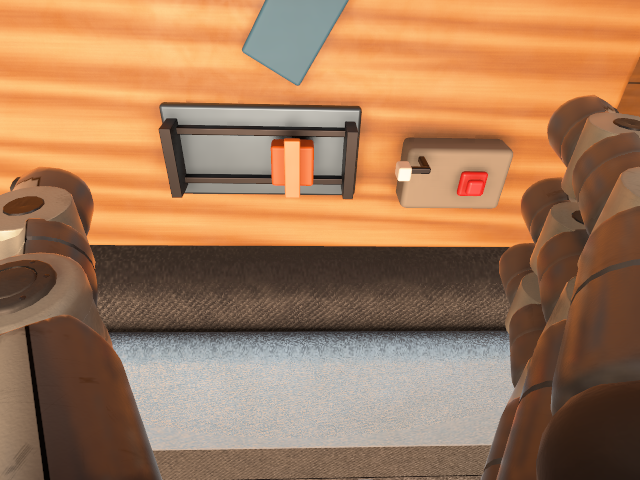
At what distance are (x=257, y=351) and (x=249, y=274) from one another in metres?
0.161

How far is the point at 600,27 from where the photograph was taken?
509mm

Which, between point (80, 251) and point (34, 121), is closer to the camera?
point (80, 251)

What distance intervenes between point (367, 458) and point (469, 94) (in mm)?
1121

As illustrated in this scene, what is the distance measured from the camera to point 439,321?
942 millimetres

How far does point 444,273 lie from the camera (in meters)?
0.893

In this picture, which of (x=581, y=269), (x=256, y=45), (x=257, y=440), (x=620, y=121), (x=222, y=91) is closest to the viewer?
(x=581, y=269)

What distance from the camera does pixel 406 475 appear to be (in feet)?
4.430

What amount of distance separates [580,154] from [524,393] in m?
0.071

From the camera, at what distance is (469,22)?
50.1 cm

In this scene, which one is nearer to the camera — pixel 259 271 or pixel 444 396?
pixel 259 271

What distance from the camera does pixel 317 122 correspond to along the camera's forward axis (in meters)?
0.553

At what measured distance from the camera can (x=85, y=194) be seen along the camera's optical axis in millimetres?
148

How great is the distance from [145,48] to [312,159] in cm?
23.8

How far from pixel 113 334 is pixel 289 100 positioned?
65.1 centimetres

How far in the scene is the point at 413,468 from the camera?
1.325 metres

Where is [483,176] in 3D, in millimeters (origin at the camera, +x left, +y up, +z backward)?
(-215, 83, -556)

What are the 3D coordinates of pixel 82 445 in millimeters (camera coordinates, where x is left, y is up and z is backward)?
(37, -32, -67)

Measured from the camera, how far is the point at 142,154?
1.916 ft

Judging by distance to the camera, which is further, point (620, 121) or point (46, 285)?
point (620, 121)

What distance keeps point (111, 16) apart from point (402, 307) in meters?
0.719

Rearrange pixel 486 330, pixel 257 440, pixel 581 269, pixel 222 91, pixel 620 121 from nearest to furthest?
1. pixel 581 269
2. pixel 620 121
3. pixel 222 91
4. pixel 486 330
5. pixel 257 440

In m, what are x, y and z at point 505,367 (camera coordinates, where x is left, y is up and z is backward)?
(-0.401, -0.276, -0.916)
